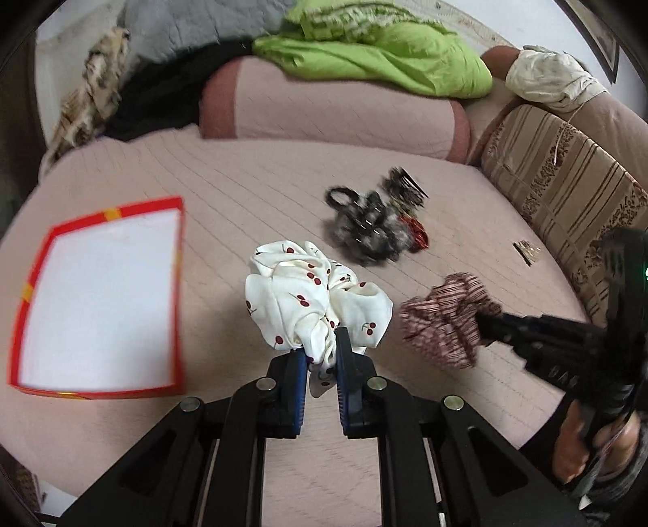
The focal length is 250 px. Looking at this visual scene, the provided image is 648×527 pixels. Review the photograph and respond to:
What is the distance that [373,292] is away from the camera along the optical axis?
124 millimetres

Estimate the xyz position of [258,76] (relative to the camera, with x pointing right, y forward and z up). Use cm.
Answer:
(-15.4, 46.0, 47.7)

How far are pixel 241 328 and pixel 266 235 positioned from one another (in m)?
0.14

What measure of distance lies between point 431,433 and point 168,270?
0.29 metres

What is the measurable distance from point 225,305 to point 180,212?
0.520ft

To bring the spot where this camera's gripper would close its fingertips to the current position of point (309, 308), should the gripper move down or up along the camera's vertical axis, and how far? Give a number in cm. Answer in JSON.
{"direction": "up", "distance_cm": 1.9}

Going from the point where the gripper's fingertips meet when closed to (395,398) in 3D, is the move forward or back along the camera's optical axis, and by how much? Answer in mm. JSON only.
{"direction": "back", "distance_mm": 64}

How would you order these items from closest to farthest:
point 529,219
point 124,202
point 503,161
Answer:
point 124,202, point 529,219, point 503,161

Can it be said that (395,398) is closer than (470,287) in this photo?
Yes

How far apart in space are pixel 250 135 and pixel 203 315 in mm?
497

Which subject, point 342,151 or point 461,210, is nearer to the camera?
point 461,210

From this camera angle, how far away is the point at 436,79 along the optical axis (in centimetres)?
48.9

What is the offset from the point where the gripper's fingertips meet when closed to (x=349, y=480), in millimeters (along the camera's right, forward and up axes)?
(24, 24, -143)

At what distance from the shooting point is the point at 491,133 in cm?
59.4

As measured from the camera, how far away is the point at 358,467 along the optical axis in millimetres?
163

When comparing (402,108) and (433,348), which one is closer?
(433,348)

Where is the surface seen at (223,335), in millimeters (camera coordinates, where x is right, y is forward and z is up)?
(-95, 222, -62)

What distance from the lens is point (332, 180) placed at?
43.1cm

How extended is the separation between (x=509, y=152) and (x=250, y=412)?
0.87 metres

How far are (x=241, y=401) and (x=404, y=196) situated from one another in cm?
43.0

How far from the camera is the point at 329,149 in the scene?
1.718 feet

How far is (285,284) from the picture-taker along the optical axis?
10.4 cm

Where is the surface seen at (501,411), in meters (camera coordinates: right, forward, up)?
(0.212, 0.201, -0.165)

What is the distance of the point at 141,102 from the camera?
414mm

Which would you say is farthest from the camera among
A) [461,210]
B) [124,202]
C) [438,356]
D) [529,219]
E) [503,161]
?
[503,161]

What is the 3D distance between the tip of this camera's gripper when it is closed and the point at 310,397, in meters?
0.10

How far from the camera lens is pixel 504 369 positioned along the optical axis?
23.7 centimetres
